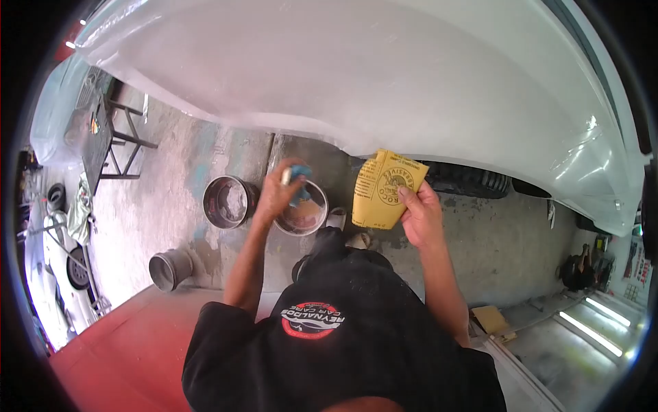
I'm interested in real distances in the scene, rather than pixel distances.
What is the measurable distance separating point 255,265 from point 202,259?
1.500m

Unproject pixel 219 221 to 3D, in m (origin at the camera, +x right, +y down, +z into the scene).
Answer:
(-0.763, 0.049, 1.145)

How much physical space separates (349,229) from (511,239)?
1630mm

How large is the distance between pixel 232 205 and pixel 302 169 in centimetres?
103.4

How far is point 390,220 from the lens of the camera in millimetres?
375

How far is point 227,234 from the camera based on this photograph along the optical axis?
1435 millimetres

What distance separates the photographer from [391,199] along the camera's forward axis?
0.357 meters

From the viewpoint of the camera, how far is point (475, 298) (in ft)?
5.252

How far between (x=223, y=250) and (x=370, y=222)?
4.932 ft

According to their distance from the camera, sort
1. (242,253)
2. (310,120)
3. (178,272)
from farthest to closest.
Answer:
(178,272), (310,120), (242,253)

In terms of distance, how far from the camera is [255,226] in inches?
16.22

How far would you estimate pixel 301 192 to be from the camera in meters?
0.460

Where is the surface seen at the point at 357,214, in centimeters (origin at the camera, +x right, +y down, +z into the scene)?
(2.5, 0.2, 35.7)

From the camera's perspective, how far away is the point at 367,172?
335 millimetres

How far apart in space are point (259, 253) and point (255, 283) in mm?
66

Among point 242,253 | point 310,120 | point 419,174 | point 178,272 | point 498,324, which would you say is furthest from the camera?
point 498,324

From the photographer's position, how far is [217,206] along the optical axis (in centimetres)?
122.2

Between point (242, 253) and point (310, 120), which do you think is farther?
point (310, 120)

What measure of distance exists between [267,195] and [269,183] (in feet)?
0.081

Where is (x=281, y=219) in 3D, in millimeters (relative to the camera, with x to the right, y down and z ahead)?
(-376, 35, 1272)

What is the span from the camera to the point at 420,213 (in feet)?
1.082

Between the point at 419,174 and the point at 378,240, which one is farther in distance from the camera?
the point at 378,240
